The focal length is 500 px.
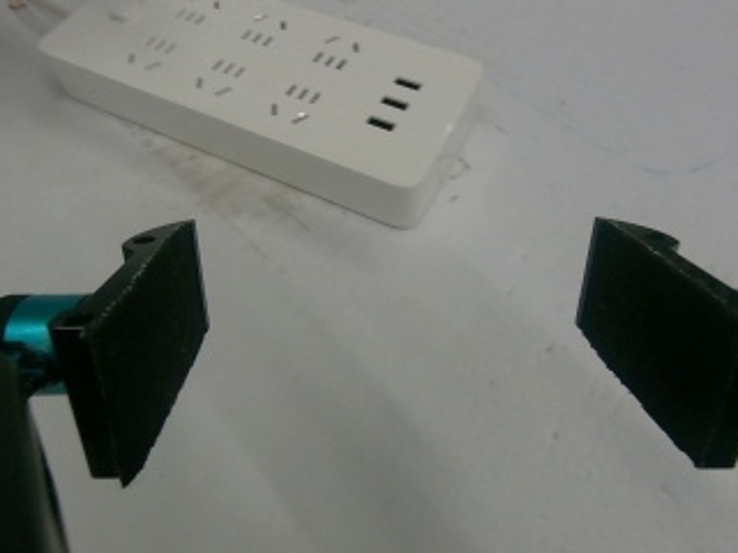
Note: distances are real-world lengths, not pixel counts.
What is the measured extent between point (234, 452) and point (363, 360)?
0.192ft

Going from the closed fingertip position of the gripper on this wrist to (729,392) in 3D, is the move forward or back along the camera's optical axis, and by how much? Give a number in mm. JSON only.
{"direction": "back", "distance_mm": 37}

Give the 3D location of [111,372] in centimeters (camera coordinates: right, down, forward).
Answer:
(-3.8, 1.4, 7.3)

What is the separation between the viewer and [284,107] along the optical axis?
0.225 metres

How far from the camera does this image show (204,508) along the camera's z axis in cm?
17.1

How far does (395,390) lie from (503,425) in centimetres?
4.1

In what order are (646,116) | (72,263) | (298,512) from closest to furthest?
(298,512)
(72,263)
(646,116)

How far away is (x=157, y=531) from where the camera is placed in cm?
16.7

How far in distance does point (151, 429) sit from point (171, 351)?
0.016 metres

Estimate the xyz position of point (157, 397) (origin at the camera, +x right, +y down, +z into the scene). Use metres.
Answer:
(-0.037, 0.021, 0.087)

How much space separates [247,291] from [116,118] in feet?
0.440

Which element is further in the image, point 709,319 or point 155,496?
point 155,496

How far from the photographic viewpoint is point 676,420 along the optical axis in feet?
0.280

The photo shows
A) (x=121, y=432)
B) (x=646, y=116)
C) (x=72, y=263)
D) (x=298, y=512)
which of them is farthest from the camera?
(x=646, y=116)

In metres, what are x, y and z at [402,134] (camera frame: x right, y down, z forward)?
(0.014, -0.061, 0.216)

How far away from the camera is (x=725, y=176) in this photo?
0.241 meters

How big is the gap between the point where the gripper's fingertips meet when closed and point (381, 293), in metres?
0.099

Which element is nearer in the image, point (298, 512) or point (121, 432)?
point (121, 432)

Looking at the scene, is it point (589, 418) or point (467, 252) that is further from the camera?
point (467, 252)

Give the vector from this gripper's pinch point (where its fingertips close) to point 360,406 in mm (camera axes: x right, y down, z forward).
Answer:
(-8, 42, 76)

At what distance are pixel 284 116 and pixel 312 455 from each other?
14.3 cm

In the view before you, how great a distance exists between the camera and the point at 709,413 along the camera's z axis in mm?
79

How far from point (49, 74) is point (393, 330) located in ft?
0.825

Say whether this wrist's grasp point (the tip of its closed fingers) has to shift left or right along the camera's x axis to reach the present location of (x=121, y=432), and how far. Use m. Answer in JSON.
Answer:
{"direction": "left", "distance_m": 0.043}

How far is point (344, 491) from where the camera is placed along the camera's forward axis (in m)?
0.174

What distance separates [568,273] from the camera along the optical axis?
0.708ft

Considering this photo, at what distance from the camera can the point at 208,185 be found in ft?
0.788
